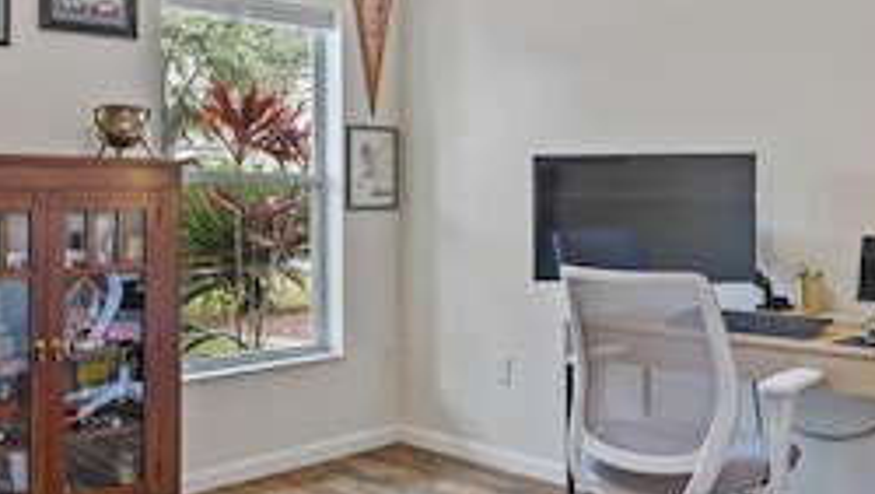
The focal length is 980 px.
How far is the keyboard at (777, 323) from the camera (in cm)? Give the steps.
Edge pixels: (722, 316), (830, 326)
True span ≈ 32.6 cm
Span in pixels = √((830 − 722)² + (326 − 316)²) = 108 px
Distance from the camera = focal length × true span / span in pixels = 980 × 32.6 / 108 = 295.8 cm
